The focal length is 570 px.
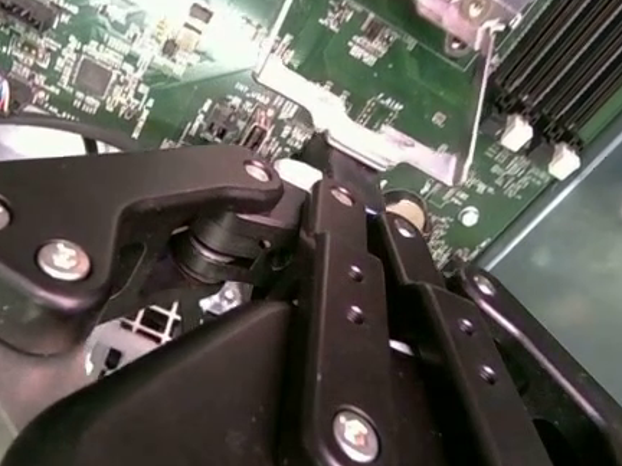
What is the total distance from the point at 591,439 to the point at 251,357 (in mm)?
62

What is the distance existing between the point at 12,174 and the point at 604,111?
0.188 metres

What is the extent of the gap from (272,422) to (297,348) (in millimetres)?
12

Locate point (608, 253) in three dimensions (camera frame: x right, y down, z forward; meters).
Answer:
(0.102, 0.007, 0.198)

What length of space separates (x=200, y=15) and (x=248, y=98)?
1.28 inches

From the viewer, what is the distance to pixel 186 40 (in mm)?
185

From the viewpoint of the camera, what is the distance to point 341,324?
3.30 inches

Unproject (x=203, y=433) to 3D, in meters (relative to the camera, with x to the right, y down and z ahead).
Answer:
(-0.012, 0.023, 0.066)

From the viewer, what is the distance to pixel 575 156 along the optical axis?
0.629ft

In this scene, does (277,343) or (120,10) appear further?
(120,10)

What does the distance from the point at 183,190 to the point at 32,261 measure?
0.034 m

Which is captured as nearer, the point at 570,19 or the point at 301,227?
the point at 301,227

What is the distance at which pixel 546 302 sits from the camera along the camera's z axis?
0.217 metres

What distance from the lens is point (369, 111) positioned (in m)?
0.201

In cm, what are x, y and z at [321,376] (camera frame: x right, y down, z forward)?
(0.1, 1.8, 7.3)

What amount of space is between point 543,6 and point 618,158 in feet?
0.192

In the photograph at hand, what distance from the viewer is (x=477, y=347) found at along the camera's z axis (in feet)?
0.314

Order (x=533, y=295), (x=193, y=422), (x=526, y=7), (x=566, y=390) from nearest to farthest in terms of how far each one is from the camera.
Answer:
1. (x=193, y=422)
2. (x=566, y=390)
3. (x=526, y=7)
4. (x=533, y=295)

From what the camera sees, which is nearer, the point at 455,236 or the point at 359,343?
the point at 359,343

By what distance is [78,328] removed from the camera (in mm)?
73

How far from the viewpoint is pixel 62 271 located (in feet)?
0.235

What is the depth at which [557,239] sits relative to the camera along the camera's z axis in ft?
0.674

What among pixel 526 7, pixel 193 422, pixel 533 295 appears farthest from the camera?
pixel 533 295
